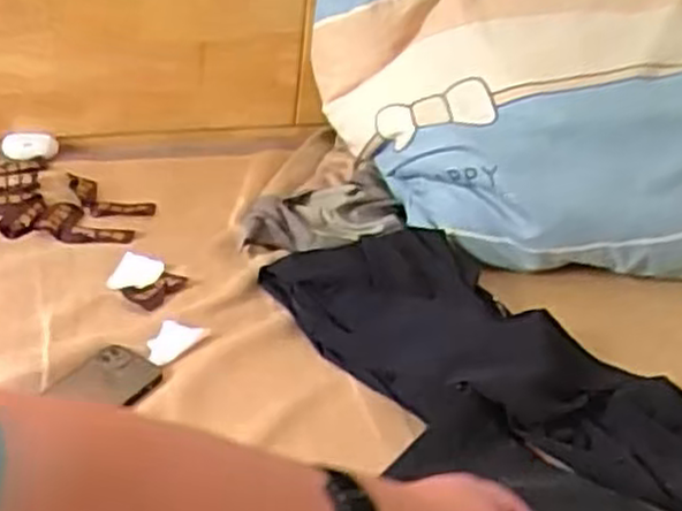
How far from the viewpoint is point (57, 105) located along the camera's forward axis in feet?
4.093

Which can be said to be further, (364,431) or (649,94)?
(649,94)

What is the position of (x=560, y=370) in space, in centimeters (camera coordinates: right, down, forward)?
(21.5, 11.3, 89.9)

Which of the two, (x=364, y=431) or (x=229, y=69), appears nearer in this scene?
(x=364, y=431)

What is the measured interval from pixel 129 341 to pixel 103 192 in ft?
1.197

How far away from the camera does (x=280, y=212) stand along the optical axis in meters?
1.141

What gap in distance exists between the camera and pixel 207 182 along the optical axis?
4.157 feet

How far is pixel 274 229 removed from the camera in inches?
44.80

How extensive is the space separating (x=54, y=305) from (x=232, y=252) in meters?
0.232

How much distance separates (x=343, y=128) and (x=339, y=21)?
0.153m

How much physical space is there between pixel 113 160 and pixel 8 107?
0.572ft

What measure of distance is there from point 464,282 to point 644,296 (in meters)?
0.251

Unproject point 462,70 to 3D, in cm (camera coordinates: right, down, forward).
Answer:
(15.9, -24.6, 116.8)

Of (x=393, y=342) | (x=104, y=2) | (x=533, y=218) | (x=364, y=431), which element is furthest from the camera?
(x=104, y=2)

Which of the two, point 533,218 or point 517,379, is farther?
point 533,218

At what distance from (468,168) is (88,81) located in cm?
57.2

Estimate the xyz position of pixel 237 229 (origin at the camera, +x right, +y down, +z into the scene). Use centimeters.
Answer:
(-13.3, -3.3, 110.9)

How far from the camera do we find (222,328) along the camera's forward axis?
0.967 m

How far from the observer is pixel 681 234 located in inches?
43.39

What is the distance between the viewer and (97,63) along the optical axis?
1.250 metres

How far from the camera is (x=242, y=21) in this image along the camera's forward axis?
1.274 m

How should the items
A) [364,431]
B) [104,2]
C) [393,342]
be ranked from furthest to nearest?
[104,2], [393,342], [364,431]

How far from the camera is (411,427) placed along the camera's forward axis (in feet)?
2.766
